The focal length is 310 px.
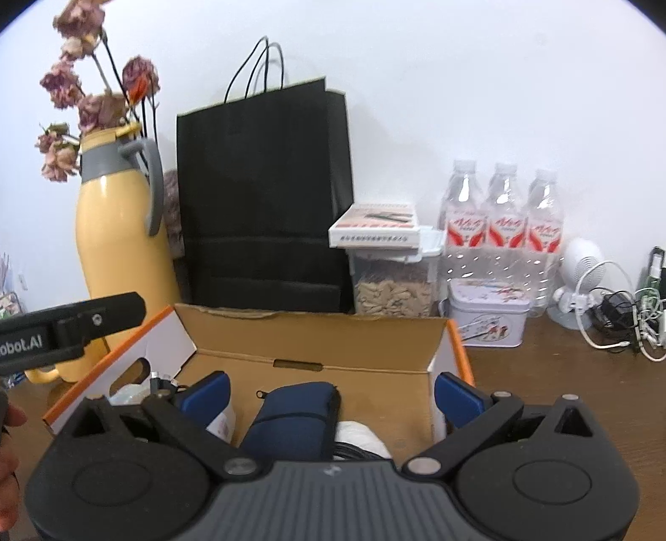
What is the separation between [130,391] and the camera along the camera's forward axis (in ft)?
0.730

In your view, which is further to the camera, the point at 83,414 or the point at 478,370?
the point at 478,370

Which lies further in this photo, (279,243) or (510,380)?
(279,243)

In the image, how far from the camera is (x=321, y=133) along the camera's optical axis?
34.4 centimetres

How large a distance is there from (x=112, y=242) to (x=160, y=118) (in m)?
0.341

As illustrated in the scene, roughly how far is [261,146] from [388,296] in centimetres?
25.2

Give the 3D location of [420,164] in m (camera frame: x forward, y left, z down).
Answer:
(0.441, -0.130, -0.161)

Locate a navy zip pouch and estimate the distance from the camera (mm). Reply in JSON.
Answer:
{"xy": [295, 418], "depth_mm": 210}

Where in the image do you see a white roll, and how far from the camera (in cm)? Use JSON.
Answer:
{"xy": [362, 434], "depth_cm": 22.9}

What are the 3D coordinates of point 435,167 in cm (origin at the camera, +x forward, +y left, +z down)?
(43.6, -15.2, -15.6)

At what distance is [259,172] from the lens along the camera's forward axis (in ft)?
1.289

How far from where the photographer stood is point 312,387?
26.1 centimetres

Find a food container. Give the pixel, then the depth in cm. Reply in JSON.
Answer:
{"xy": [392, 287], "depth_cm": 37.7}

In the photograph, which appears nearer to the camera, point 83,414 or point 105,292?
point 83,414

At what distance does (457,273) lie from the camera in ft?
1.379

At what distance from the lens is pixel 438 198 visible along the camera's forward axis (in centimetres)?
45.1

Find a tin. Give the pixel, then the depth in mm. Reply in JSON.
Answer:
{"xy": [486, 316], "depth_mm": 346}

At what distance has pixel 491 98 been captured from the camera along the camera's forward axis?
14.67 inches

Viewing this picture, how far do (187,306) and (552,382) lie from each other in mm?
445

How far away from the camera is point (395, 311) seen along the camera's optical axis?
38.3 cm

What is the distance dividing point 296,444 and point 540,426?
16.4cm

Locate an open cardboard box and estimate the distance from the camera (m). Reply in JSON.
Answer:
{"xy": [316, 346], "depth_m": 0.334}

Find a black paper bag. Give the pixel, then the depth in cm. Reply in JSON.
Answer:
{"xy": [265, 198], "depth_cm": 40.2}
